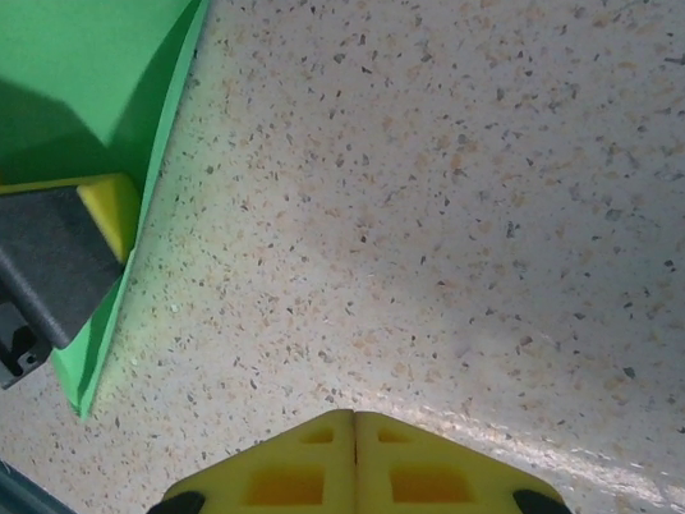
Question: What's the distance to the paper @ (54, 79) from the camera position?
Answer: roughly 0.211 m

Question: Compute the norm of the vector from the point at (335, 136) to the paper @ (54, 79).
Answer: roughly 0.131 m

Question: the depth at the point at (96, 26)?
Answer: roughly 0.204 m

Question: The point at (335, 136) vs the point at (142, 275), which is nearer the lens?
Answer: the point at (335, 136)

Question: how much deeper in the frame is the point at (24, 67) than the point at (396, 118)
Answer: roughly 0.056 m

Question: Determine whether the point at (226, 113) is positioned at a distance of less than 0.46 m from the camera. True or false?
Answer: true

Question: What depth does the camera see the point at (456, 220) at?
Answer: roughly 0.148 m

